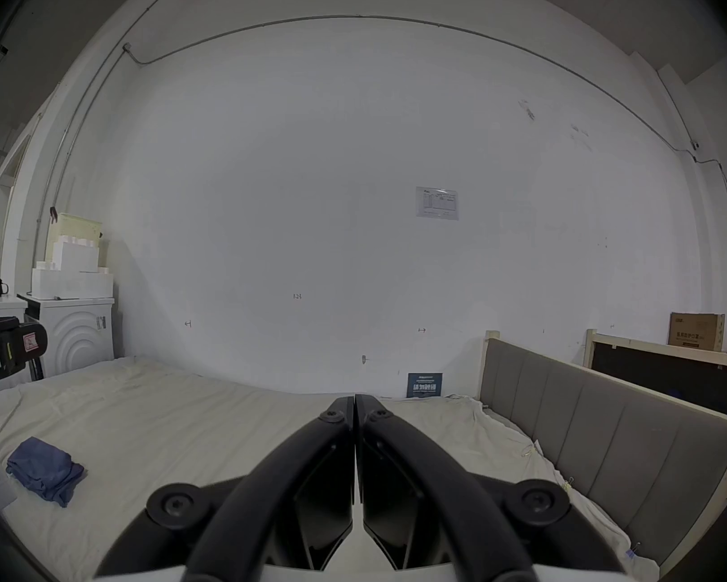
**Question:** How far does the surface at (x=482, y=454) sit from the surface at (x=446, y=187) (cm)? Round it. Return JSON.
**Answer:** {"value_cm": 119}

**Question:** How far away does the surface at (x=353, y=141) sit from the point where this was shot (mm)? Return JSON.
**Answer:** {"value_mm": 1200}

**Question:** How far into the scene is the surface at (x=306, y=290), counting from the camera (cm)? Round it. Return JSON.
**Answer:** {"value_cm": 119}

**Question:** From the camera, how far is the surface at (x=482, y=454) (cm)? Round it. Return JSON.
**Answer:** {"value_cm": 62}

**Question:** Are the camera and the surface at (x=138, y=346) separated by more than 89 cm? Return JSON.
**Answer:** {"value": true}

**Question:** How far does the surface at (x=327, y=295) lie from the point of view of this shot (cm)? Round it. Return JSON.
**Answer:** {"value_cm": 119}

